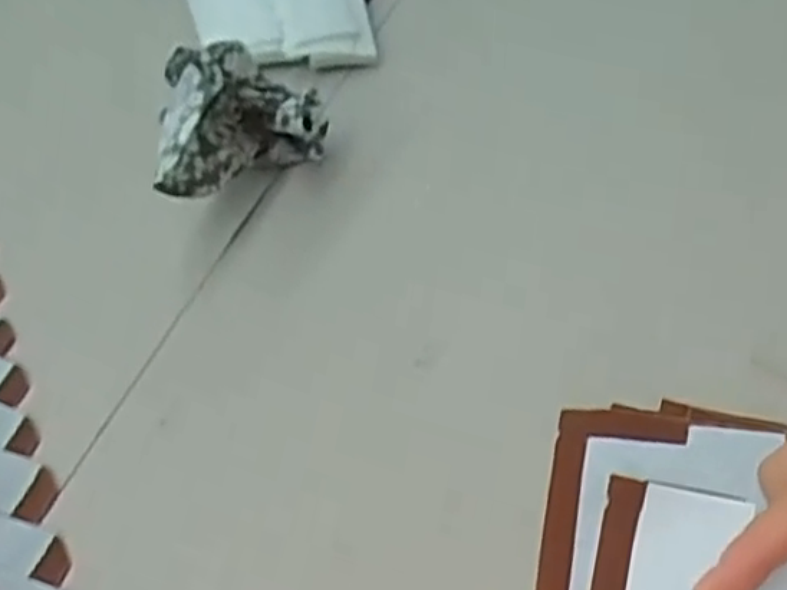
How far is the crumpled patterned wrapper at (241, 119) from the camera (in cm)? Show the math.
Edges: (159, 119), (329, 120)
Physical span ≈ 6.7 cm
Apparent span = sqrt((329 - 159)^2 + (120 - 119)^2) = 170 px
Focal length ≈ 920 px
Depth = focal length * physical span / apparent span = 920 * 6.7 / 170 = 36.3 cm
